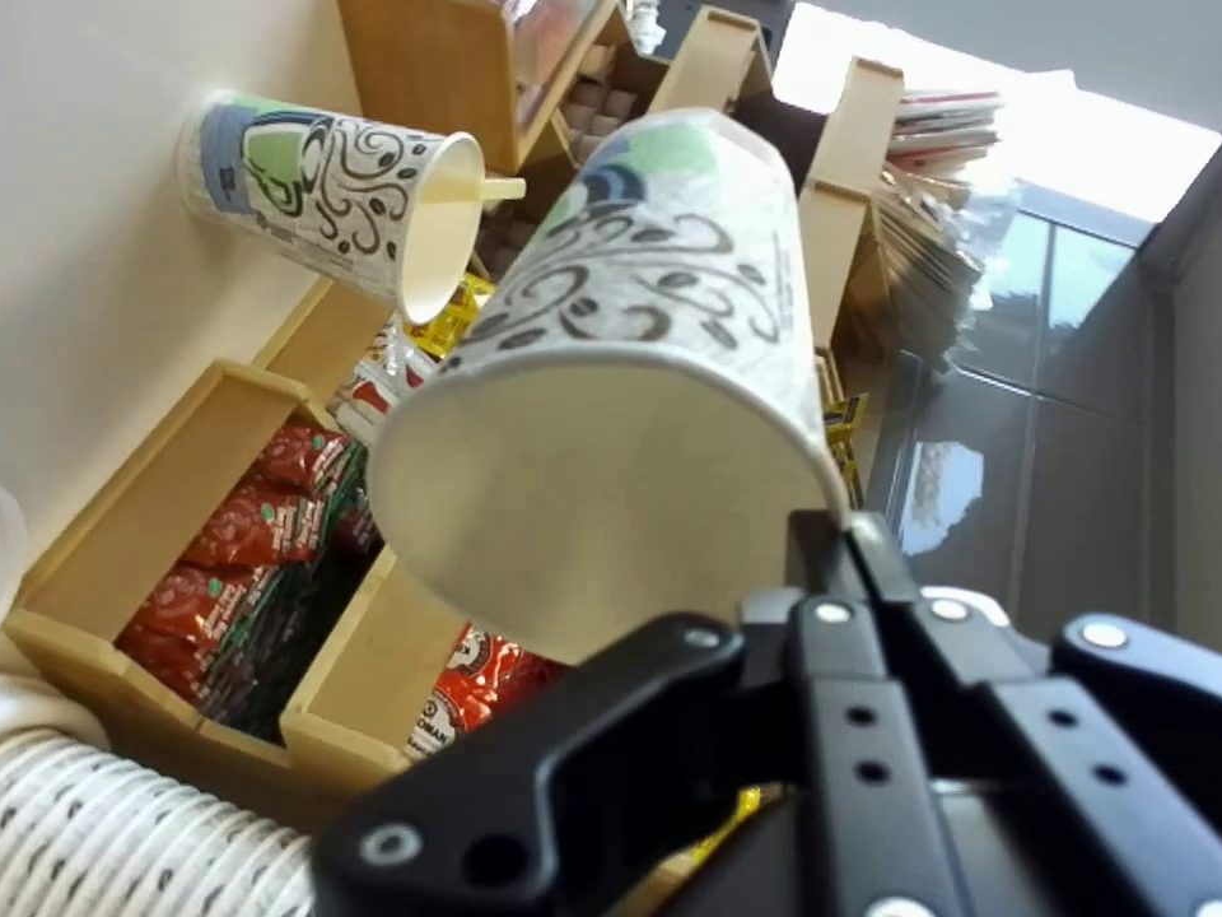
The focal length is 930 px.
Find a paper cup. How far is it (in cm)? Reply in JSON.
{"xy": [339, 186], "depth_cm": 38.7}
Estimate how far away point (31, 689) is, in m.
0.391
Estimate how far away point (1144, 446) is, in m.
0.864
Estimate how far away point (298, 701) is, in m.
0.392
